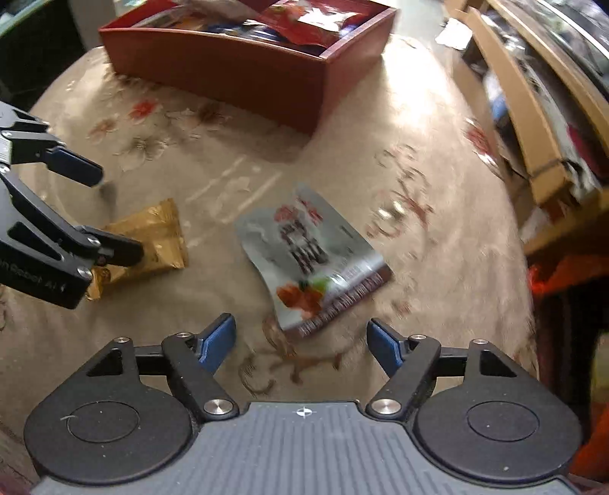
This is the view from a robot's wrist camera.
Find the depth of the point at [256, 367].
about 14.8 cm
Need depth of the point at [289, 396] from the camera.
about 14.4 cm
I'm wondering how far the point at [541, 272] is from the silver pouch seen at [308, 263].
about 30.3 cm
